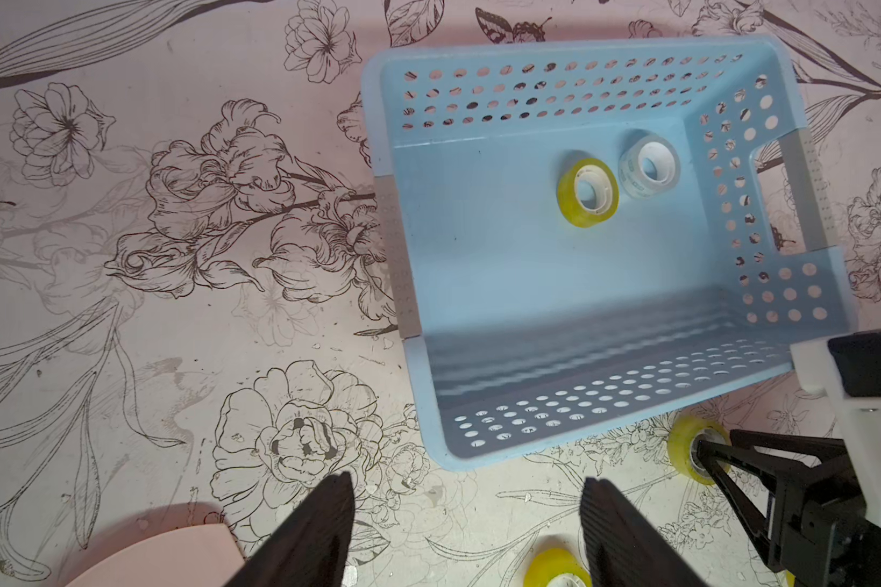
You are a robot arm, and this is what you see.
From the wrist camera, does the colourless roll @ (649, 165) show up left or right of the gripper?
right
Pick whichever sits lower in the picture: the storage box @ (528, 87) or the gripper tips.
the gripper tips
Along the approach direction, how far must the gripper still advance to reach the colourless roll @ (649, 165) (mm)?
262
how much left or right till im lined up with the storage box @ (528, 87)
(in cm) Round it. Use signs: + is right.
+4
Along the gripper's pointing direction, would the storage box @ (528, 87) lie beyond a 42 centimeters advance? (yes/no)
no
